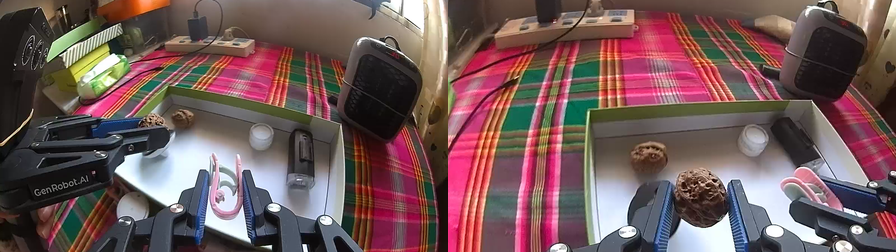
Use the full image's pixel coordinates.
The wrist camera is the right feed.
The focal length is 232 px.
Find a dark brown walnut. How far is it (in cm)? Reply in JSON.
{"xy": [700, 198], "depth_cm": 10.7}
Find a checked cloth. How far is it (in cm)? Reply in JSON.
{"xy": [643, 68], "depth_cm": 28.6}
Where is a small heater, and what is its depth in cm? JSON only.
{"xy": [823, 53], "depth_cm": 26.3}
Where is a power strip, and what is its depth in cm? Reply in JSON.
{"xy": [566, 24], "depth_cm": 29.6}
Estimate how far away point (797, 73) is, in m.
0.289
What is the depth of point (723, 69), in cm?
32.1
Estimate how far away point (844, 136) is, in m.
0.282
